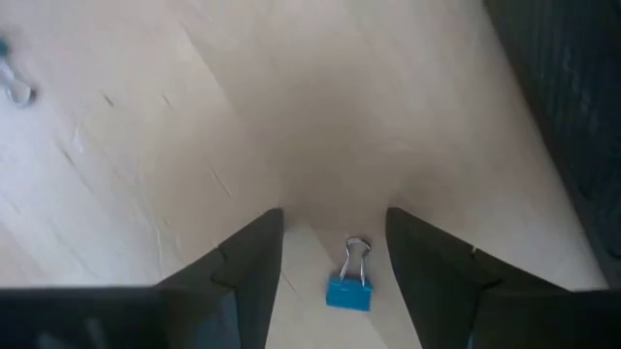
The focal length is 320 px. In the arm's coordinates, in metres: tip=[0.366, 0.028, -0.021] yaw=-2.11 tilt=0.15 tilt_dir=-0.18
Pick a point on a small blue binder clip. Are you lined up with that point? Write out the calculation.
Small blue binder clip: at (348, 285)
Going straight down, the gripper lands at: (339, 227)
Offset right in the picture: about 0.003 m
Offset up in the picture: about -0.017 m
Picture right, in the arm's axes = (cos(yaw), sin(yaw)) = (cos(-2.11), sin(-2.11)) = (-0.513, -0.858)
Picture up, in the arm's axes = (-sin(yaw), cos(yaw)) = (0.858, -0.513)
Move = offset right * picture right + offset up * picture up = 0.003 * (-0.513, -0.858) + (-0.017) * (0.858, -0.513) = (-0.016, 0.006) m
Target = tip + move = (0.366, 0.028) + (-0.016, 0.006) = (0.350, 0.034) m
Distance to move = sqrt((-0.016)^2 + 0.006^2) = 0.017 m
Lined up (within 0.02 m)? 0.017 < 0.02, so yes
